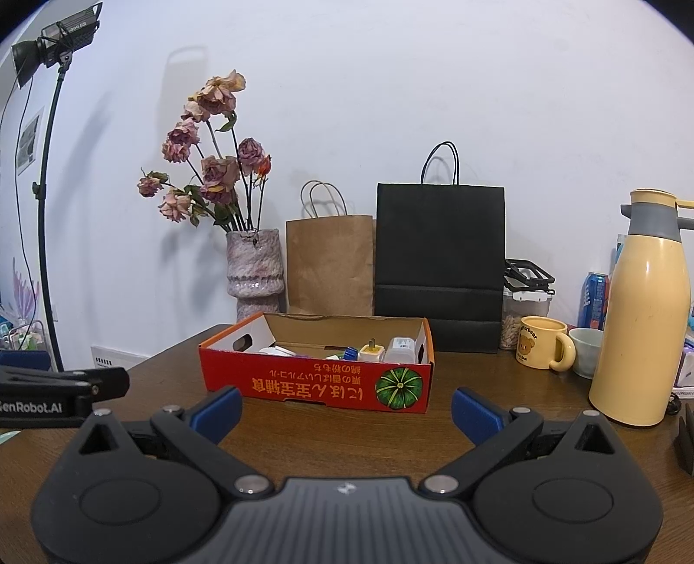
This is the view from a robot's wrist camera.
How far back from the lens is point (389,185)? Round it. 0.59 meters.
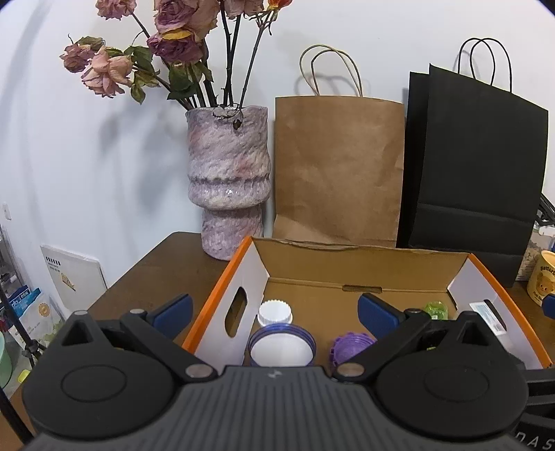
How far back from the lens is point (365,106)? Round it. 0.33 meters.
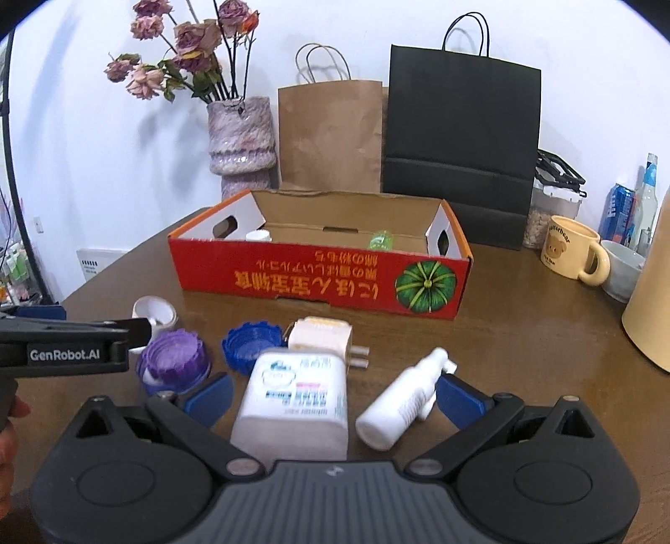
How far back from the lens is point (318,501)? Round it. 0.05 meters.
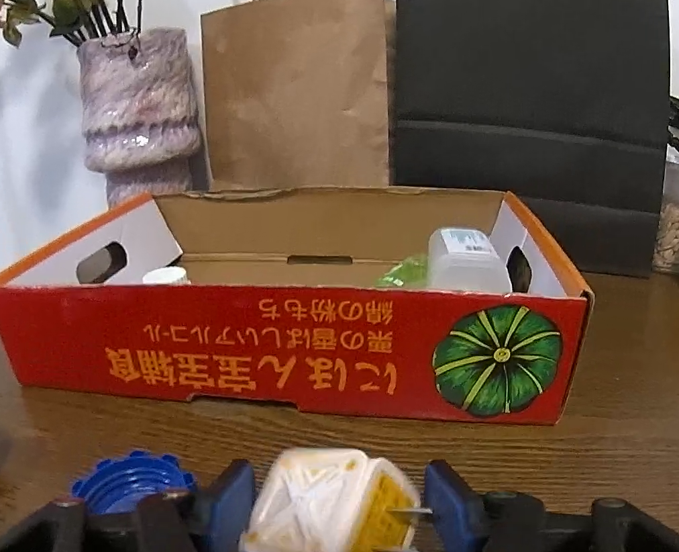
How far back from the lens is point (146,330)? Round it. 0.23 meters.
